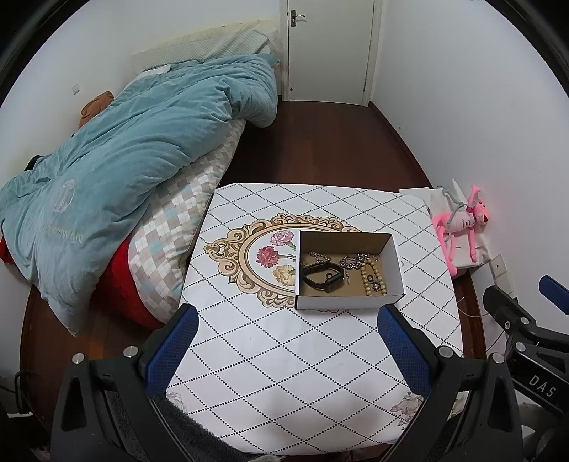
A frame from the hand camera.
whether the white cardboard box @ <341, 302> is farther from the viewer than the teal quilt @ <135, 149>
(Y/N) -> N
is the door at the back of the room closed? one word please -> yes
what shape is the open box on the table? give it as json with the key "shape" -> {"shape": "rectangular"}
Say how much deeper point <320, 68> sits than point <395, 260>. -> 131.5 centimeters
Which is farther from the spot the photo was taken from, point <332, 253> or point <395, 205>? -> point <395, 205>
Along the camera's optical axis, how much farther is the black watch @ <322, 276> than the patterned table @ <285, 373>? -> 9.7 centimeters
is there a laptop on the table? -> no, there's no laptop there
